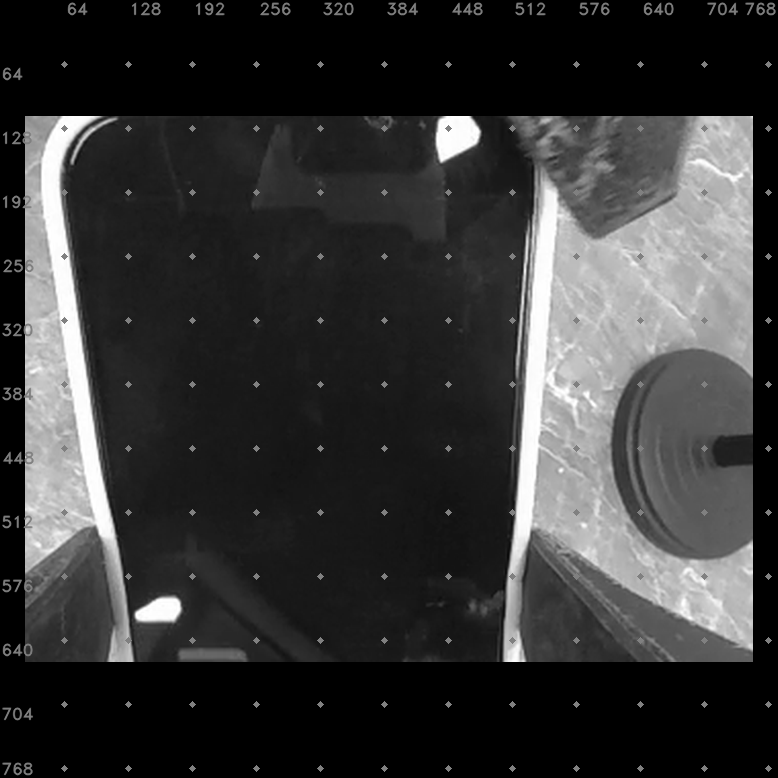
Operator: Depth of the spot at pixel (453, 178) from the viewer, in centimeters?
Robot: 11.7 centimeters
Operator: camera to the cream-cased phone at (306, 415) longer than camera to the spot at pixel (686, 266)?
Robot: No
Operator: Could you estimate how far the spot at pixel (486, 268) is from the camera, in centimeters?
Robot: 12.2 centimeters
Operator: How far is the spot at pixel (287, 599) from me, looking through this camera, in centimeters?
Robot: 13.9 centimeters
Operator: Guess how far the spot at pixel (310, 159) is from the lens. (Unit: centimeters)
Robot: 11.5 centimeters
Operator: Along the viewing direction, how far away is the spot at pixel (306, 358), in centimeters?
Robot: 12.4 centimeters
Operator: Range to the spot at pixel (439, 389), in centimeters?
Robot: 12.7 centimeters
